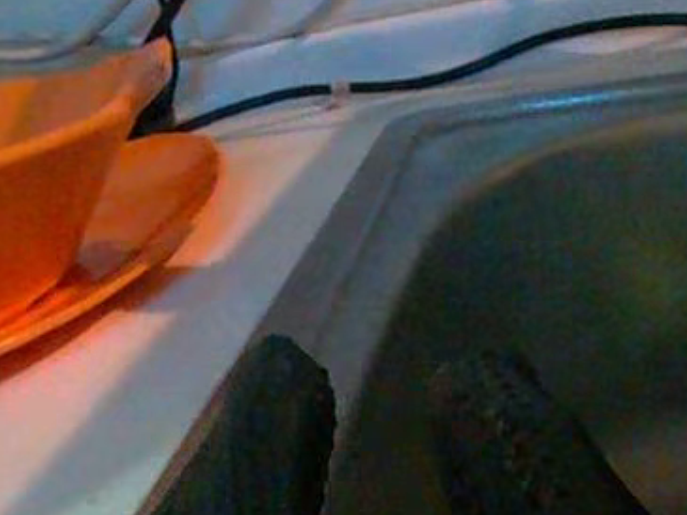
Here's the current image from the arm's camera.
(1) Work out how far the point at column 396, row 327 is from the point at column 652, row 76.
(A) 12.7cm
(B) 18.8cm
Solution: B
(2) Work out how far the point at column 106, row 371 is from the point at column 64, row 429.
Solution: 2.5cm
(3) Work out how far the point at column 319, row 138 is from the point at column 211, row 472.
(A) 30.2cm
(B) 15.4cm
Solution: A
